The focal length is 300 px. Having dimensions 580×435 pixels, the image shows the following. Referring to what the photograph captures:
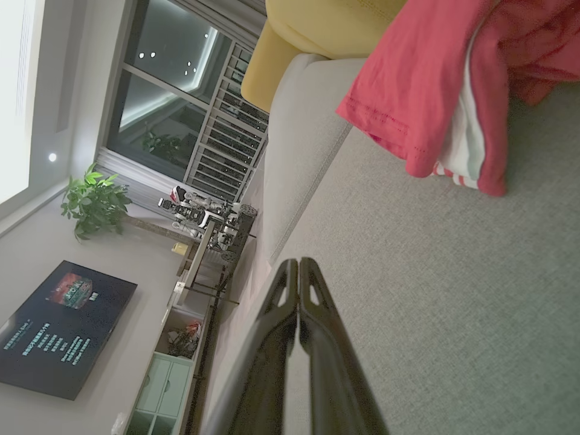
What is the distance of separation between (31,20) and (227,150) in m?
2.161

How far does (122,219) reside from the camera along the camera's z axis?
136.11 inches

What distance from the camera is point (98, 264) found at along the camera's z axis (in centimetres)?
298.6

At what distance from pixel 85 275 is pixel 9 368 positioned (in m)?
0.931

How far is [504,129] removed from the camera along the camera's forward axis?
0.496 feet

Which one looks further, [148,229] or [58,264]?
[148,229]

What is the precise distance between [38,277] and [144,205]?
4.953ft

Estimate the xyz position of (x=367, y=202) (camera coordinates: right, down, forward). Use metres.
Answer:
(0.075, -0.015, 0.290)

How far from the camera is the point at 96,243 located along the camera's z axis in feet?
10.413

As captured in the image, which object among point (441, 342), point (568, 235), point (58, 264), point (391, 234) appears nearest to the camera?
point (568, 235)

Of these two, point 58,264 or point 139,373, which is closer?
point 139,373

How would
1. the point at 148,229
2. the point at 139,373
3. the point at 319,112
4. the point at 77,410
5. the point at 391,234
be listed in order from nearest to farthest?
the point at 391,234
the point at 319,112
the point at 77,410
the point at 139,373
the point at 148,229

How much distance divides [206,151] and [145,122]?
850 mm

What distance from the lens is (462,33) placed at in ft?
0.465

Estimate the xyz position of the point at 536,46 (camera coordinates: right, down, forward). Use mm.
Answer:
(117, -81, 135)

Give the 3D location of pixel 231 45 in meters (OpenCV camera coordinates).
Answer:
(-0.644, -1.921, 3.307)

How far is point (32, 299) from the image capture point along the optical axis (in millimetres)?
2390

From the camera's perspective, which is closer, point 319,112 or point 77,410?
point 319,112

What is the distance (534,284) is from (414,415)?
9.9 centimetres

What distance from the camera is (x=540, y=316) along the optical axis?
12.9 cm

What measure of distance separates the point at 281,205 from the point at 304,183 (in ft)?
0.366

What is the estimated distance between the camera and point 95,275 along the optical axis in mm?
2812

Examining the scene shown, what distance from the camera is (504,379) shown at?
13.4cm
